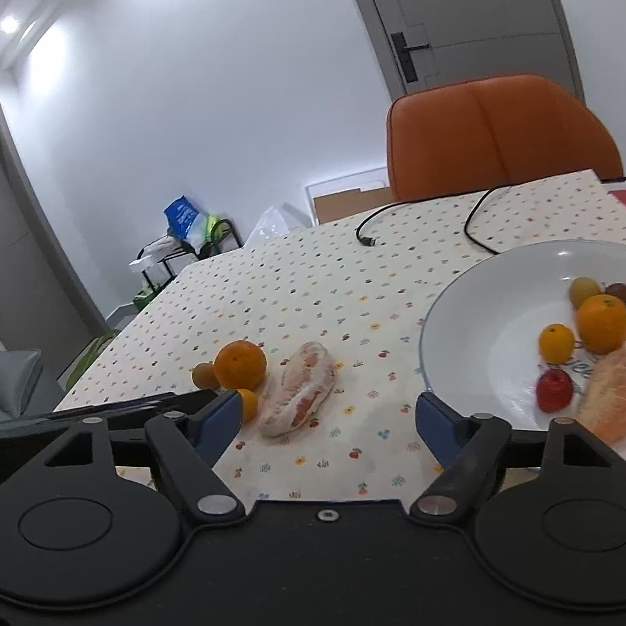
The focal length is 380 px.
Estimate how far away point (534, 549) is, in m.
0.041
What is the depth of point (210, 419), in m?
0.108
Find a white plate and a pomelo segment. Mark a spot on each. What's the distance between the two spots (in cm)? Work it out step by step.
White plate: pixel (468, 287), depth ≈ 26.0 cm
Pomelo segment: pixel (300, 388), depth ≈ 25.7 cm
Offset in the image plane ≈ 14.0 cm
Depth offset = 26.0 − 25.7 = 0.3 cm
Total distance = √(offset in the image plane² + depth offset²) = √(14.0² + 0.3²) = 14.0 cm
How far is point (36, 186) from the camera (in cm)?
199.2
